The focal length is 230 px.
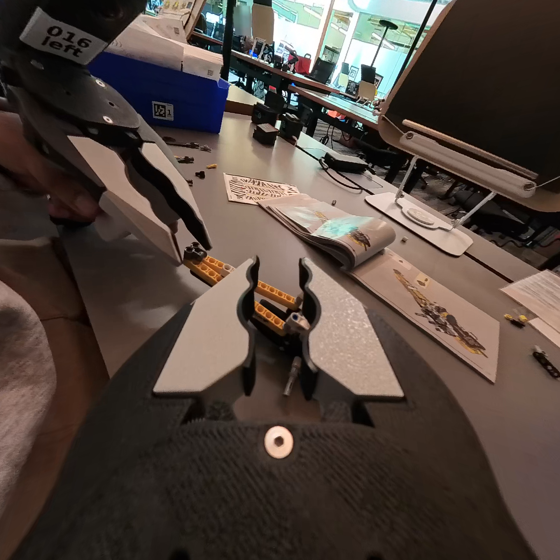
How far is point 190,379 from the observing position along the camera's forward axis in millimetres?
66

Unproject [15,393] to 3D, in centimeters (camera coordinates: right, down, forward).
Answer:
(-14.2, 6.1, 12.6)

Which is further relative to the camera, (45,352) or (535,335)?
(535,335)

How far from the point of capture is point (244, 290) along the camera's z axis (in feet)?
0.336

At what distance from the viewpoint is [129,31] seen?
1.282 feet

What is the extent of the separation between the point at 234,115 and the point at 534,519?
982 millimetres

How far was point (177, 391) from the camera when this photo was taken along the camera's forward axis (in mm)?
64

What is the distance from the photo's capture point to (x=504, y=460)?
186mm

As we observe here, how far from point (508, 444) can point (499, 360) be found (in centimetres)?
10.4

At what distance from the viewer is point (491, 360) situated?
10.29 inches

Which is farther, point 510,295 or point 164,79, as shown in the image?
point 164,79

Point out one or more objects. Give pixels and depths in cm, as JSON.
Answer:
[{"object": "sticker sheet", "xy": [260, 187], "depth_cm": 42.6}]

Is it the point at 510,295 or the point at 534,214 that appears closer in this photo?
the point at 510,295

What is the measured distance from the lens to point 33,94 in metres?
0.142

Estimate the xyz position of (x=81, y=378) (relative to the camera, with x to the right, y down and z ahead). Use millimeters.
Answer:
(-129, 64, 153)

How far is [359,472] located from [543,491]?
0.839 feet

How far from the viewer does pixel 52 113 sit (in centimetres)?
14.9

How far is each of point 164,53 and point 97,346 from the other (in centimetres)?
53.3
